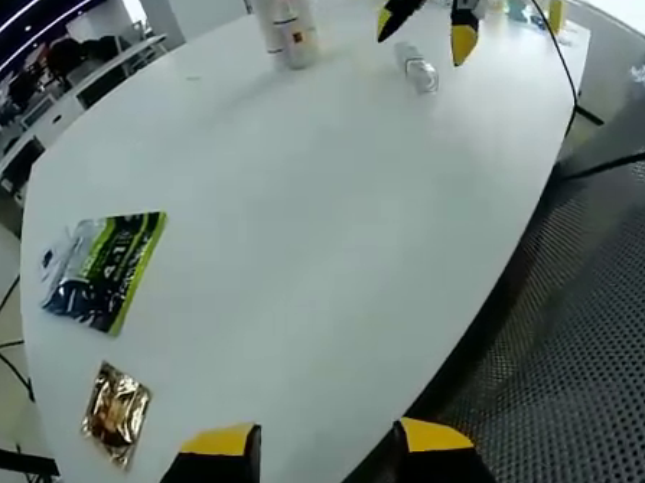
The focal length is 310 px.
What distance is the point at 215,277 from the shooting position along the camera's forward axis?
0.645ft

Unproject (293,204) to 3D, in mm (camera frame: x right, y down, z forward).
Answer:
(-21, -28, 223)

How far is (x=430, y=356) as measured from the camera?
0.465ft

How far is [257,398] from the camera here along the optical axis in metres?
0.144

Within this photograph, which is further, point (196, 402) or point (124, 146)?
point (124, 146)

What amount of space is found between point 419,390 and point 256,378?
87mm

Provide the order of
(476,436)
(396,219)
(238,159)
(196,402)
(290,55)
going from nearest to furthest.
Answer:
(476,436) → (196,402) → (396,219) → (238,159) → (290,55)

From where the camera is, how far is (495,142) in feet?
0.770

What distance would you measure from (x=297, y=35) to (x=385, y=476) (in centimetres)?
47.2

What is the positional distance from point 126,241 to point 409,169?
0.829ft

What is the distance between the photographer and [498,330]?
0.149 m

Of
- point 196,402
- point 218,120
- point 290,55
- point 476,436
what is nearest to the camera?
point 476,436

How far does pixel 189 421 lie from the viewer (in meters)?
0.140

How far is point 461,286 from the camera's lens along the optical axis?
0.162 m

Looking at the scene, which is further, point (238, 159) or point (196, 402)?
point (238, 159)

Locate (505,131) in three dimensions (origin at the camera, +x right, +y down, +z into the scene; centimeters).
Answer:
(17.4, -11.2, 24.3)

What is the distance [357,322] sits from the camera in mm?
161

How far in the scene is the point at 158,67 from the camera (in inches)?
28.01

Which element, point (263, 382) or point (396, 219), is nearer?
point (263, 382)

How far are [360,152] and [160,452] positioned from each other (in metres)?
0.262

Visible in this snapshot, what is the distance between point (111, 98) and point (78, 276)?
73.0cm

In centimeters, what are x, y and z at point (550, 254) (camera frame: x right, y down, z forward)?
(15.8, 0.3, 16.8)

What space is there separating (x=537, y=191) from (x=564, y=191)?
0.040m
